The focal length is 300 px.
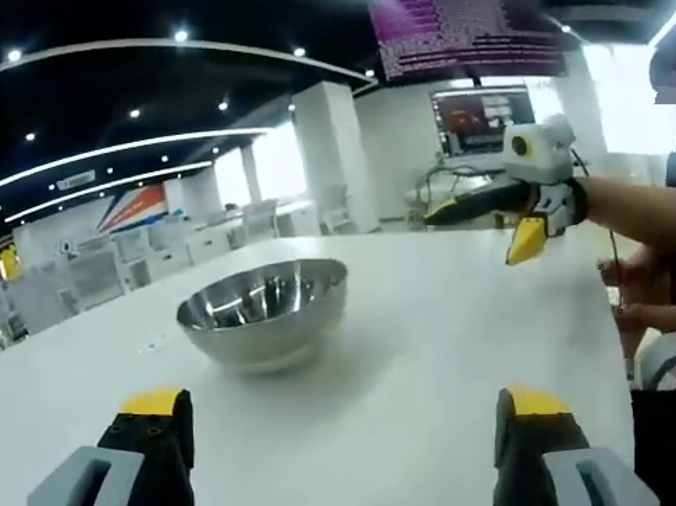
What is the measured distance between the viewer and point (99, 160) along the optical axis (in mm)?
4180

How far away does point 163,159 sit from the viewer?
17.939 feet

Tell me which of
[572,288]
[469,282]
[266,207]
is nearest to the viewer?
[572,288]

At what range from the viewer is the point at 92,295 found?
1578 millimetres

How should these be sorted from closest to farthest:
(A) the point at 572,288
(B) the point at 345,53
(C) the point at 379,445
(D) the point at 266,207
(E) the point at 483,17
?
(C) the point at 379,445 < (A) the point at 572,288 < (E) the point at 483,17 < (D) the point at 266,207 < (B) the point at 345,53

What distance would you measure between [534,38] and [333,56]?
3.683 m

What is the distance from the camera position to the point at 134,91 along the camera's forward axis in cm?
256.3

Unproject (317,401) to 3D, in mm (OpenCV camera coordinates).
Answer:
(-19, 135, 246)

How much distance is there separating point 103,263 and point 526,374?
2363 mm

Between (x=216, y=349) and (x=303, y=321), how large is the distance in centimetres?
9.1

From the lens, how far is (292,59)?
10.323 ft

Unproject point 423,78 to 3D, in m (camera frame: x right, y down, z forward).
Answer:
(0.253, -0.522, 0.745)

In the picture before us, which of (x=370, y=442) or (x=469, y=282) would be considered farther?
(x=469, y=282)

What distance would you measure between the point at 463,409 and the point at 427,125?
15.234 feet

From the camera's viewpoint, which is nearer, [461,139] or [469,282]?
[469,282]

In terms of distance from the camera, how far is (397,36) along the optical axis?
70.4 centimetres

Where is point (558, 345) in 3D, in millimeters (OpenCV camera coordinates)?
(220, 93, 224)

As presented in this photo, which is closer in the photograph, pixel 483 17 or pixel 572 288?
pixel 572 288

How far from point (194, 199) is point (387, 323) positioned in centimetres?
669.9

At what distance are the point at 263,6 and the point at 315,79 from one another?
2.033 m

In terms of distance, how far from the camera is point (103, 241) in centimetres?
165.2

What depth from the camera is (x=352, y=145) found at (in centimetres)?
433.8

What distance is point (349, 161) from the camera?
4297mm
